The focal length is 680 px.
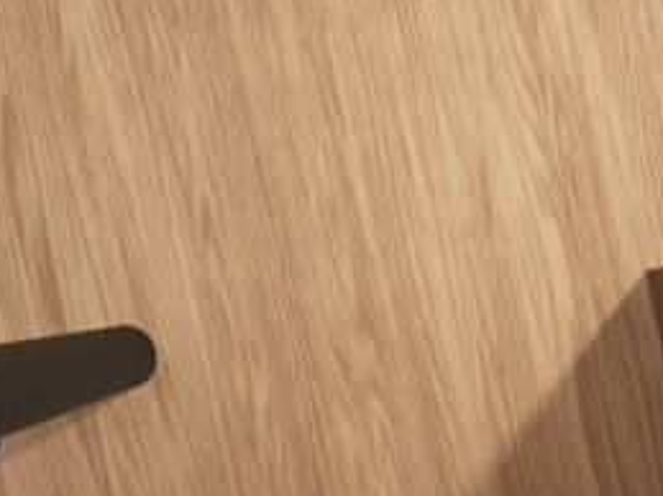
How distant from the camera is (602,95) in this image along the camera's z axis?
34.75 inches

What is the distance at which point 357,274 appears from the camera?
0.92 m

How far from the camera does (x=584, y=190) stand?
2.886ft

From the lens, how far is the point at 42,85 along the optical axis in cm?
99.2

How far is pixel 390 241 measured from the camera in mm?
913

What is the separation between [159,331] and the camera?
3.128ft

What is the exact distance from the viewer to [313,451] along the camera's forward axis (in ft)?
3.00
